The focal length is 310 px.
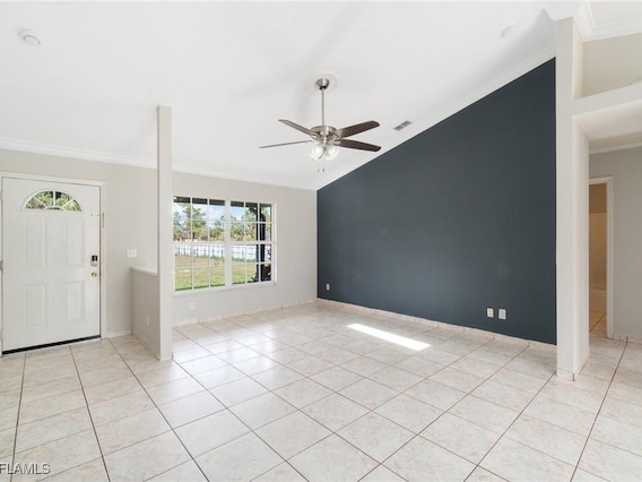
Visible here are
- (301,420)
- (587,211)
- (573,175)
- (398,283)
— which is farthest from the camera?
(398,283)

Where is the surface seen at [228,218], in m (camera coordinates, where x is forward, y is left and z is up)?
(5.74, 1.67, 0.40)

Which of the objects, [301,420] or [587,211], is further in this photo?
[587,211]

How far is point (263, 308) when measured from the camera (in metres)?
6.15

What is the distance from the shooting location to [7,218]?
387 centimetres

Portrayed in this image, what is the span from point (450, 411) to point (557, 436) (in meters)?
0.71

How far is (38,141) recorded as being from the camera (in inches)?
156

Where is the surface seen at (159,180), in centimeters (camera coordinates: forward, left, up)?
(361, 183, 69)

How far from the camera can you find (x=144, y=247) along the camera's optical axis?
15.9 ft

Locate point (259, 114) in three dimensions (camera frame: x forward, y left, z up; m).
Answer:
(3.95, 0.77, 1.59)

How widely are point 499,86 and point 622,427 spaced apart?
3928 mm

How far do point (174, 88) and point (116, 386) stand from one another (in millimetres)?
3015

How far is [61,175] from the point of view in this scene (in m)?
4.20

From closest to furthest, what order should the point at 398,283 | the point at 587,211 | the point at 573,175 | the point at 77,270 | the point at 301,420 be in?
the point at 301,420 < the point at 573,175 < the point at 587,211 < the point at 77,270 < the point at 398,283

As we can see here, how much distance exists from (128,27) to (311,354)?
3.60m

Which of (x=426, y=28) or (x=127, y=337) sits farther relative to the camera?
(x=127, y=337)

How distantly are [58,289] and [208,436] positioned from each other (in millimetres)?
3347

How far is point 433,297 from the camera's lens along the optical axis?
487cm

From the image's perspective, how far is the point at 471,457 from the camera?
6.32 ft

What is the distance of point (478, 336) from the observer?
431 centimetres

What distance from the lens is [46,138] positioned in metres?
3.92

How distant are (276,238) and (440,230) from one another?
3.16m

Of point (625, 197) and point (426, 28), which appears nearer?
point (426, 28)
